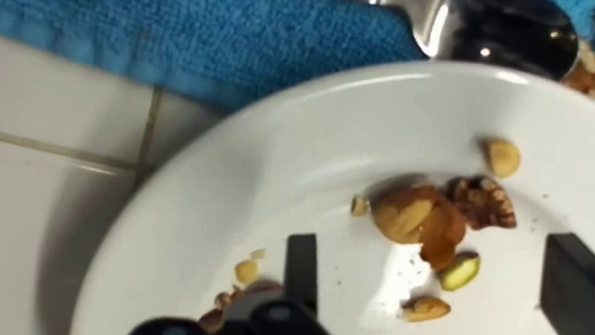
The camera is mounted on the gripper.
**What's the range from the camera to the spoon seen at 499,24? A rough figure will do.**
19 cm

**Checking: how far is the plate seen at 184,213 from my camera right now? A rough figure will do.**
19 cm

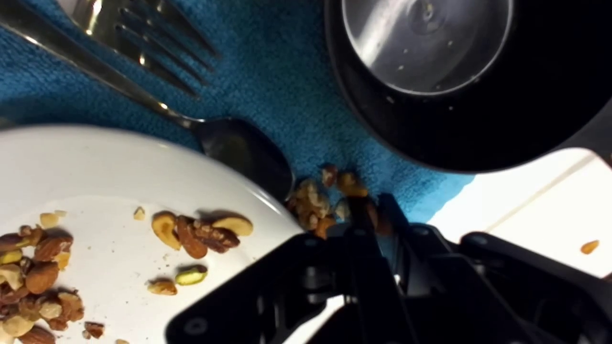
**What's the range from the camera to the white plate seen at 110,163? A rough figure will do.**
14 cm

**Checking: how far is the blue cloth seen at 296,110 from my camera right now? A rough figure will do.**
15 cm

